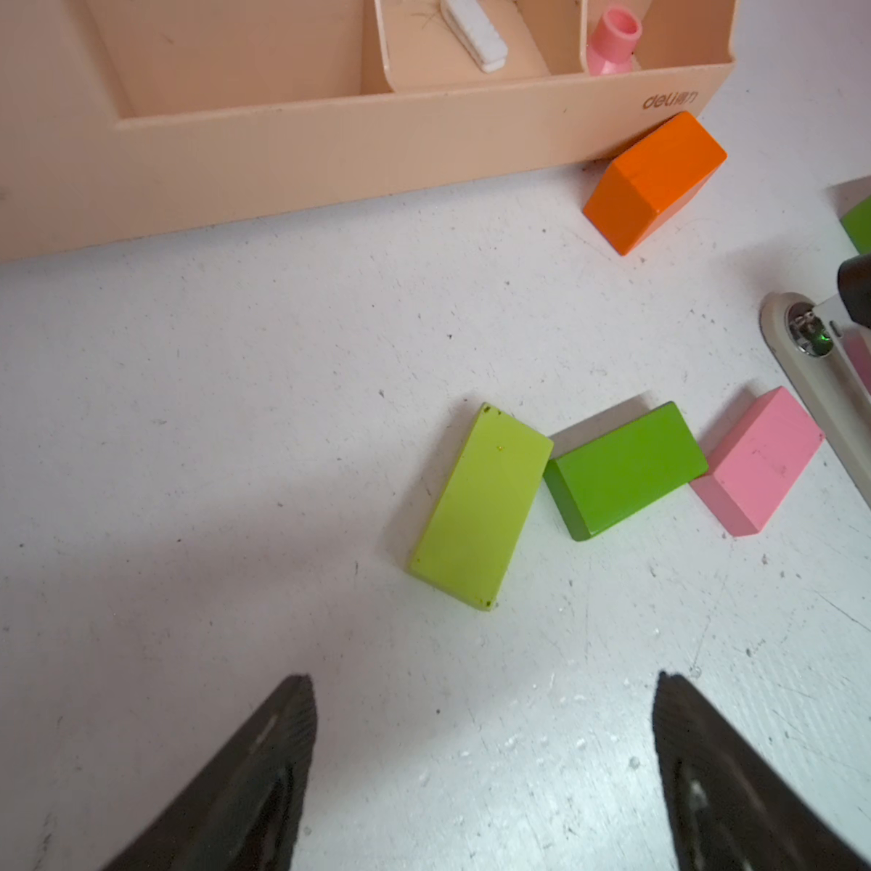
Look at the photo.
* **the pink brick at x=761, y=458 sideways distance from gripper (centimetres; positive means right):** 11.3
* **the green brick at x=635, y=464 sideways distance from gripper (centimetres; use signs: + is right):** 5.7
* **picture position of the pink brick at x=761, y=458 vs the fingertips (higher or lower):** higher
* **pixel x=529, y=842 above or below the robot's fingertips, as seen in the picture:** below
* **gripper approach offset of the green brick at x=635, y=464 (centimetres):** 9.2
